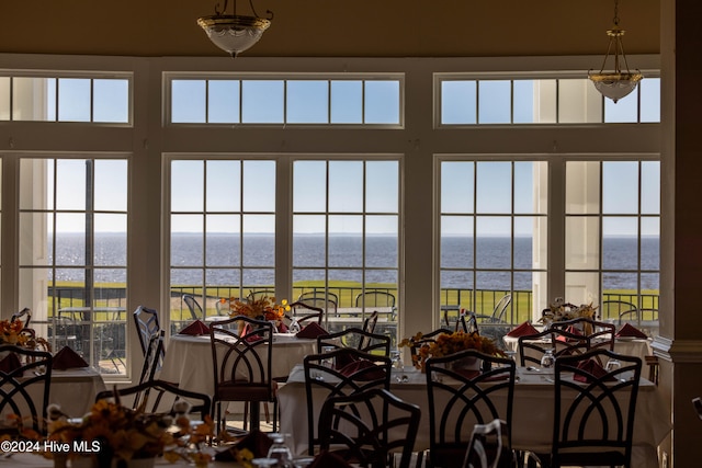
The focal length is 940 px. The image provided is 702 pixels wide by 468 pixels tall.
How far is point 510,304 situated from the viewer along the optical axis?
9281 millimetres

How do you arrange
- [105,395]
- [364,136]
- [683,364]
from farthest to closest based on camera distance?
[364,136], [683,364], [105,395]

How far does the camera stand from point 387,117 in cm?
929

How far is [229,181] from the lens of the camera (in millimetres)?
9312

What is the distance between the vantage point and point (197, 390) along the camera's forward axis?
751 centimetres

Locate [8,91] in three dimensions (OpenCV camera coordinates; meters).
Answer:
(-3.38, -1.41, 9.27)

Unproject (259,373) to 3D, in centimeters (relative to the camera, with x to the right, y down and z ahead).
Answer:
(-73, 111, 750)

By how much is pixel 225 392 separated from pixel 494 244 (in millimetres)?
3459

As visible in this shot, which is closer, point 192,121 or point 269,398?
point 269,398

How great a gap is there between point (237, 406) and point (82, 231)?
2.30 metres

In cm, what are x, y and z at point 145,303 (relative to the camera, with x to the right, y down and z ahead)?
(-201, 67, 915)

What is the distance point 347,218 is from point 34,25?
3.60 m

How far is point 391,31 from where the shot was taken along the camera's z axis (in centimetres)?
916

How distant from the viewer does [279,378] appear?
762cm

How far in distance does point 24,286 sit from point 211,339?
2.99 meters

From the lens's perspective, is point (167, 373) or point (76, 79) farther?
point (76, 79)

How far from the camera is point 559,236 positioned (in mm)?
9156

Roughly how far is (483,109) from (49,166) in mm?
4330

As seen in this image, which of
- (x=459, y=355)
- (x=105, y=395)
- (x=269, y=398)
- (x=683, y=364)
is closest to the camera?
(x=105, y=395)

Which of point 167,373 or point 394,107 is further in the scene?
point 394,107

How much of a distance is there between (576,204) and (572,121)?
82 centimetres

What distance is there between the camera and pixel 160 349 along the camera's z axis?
23.2ft

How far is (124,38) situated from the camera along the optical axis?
921 cm
